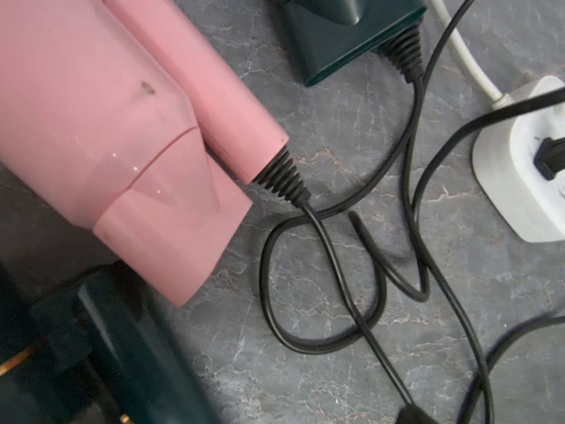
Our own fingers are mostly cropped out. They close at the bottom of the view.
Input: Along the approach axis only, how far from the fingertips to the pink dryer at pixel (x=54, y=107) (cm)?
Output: Along the tool axis, the pink dryer at pixel (x=54, y=107) sits beyond the tool tip by 3.5 centimetres.
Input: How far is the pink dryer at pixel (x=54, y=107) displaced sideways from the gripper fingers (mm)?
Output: Lining my fingers up with the pink dryer at pixel (x=54, y=107) takes a sideways move of 59 millimetres to the left.
